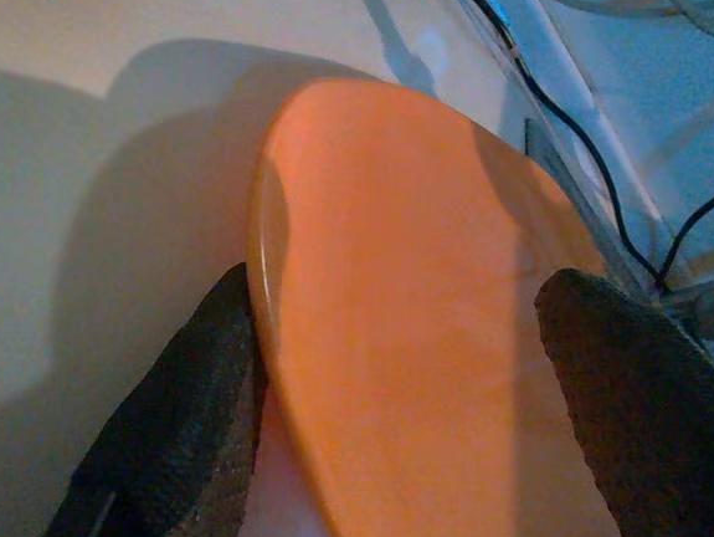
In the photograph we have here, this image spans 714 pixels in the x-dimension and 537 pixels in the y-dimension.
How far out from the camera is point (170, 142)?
11.4 cm

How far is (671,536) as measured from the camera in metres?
0.064

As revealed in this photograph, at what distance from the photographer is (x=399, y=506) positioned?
4.25 inches

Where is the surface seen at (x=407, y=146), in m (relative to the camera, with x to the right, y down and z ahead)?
(0.018, -0.042, 0.176)

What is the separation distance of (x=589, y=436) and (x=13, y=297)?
0.095m

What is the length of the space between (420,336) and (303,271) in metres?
0.049

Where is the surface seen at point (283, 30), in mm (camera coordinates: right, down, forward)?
(-23, -76, 163)

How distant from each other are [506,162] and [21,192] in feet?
0.631

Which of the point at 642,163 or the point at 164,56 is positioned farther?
the point at 642,163

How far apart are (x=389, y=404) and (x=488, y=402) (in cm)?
4.4

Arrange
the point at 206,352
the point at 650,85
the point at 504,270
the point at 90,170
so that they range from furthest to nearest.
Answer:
the point at 650,85
the point at 504,270
the point at 90,170
the point at 206,352

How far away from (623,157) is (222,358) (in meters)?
0.432

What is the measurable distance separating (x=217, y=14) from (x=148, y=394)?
0.378 ft

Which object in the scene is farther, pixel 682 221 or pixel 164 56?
pixel 682 221

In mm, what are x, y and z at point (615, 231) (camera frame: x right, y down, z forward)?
(221, -31, 432)

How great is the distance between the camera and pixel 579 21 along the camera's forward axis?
1.175 feet

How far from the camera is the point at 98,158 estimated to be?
0.329 feet

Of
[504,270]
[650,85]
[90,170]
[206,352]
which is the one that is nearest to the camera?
[206,352]

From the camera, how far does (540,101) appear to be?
15.01 inches

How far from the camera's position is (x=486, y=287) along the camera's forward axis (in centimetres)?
18.6

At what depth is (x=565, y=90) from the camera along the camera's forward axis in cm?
38.4

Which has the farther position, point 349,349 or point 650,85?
point 650,85

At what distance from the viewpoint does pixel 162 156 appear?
111 mm
